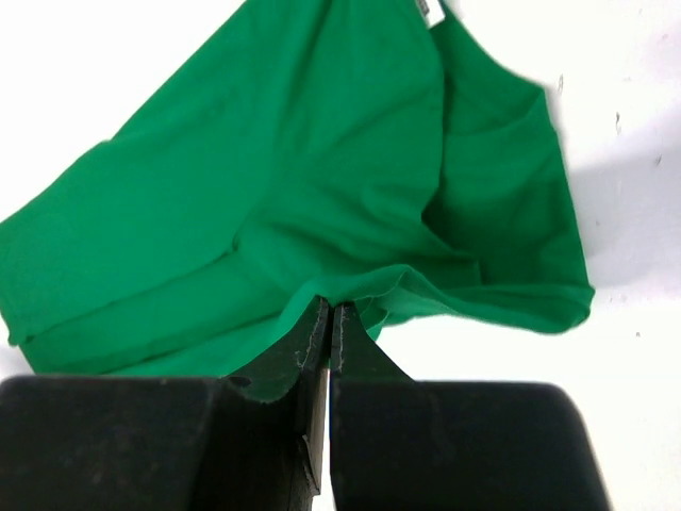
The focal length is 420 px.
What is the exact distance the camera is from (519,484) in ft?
0.096

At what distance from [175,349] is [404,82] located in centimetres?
31.4

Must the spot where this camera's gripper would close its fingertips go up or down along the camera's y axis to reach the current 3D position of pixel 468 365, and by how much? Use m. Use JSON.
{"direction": "down", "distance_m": 0.059}

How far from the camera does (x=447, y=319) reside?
0.286 meters

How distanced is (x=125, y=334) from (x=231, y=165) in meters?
0.225

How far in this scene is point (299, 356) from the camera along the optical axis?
0.297 ft

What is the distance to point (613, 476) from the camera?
26.8cm

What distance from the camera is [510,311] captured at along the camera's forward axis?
0.250 metres

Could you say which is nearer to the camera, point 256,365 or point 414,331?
point 256,365

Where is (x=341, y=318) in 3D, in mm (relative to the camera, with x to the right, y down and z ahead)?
(-3, 19, 117)

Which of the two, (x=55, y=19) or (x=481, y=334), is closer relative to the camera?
(x=481, y=334)

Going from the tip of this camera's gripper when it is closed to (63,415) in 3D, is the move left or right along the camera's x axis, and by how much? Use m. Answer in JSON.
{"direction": "left", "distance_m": 0.016}

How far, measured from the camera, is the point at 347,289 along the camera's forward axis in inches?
6.05

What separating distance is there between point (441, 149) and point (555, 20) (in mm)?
90

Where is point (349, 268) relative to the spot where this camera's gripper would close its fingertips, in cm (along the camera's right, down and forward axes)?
(0.5, -0.8, 14.6)

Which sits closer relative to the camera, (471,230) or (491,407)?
(491,407)

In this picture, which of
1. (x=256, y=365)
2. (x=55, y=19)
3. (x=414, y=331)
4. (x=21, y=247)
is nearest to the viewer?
(x=256, y=365)

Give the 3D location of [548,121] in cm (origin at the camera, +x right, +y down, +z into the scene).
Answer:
(11.1, -7.3, 23.3)

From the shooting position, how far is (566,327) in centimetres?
24.6

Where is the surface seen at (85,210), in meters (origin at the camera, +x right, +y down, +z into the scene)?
(-0.252, -0.040, 0.393)

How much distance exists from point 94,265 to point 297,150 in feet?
0.851

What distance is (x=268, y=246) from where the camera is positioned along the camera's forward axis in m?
0.315

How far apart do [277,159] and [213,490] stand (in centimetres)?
28.1

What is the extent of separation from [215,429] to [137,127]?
0.375 meters

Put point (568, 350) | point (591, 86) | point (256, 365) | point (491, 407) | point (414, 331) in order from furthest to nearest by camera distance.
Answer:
point (414, 331) > point (568, 350) > point (591, 86) > point (256, 365) > point (491, 407)

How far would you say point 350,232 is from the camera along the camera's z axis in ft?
0.959

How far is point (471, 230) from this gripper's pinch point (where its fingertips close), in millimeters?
147
